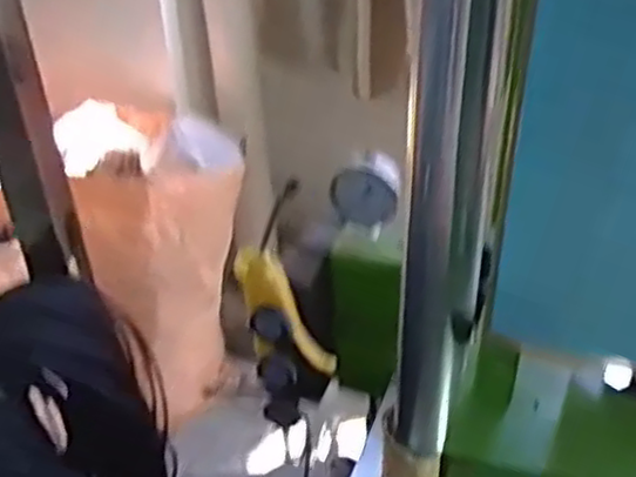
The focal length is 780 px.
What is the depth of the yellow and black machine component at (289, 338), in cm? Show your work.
Edges: (261, 247), (300, 421)
True span ≈ 16.1 cm
Span in pixels = sqrt((300 - 261)^2 + (421 - 247)^2) = 178 px
Depth = focal length * true span / span in pixels = 780 * 16.1 / 178 = 70.6 cm
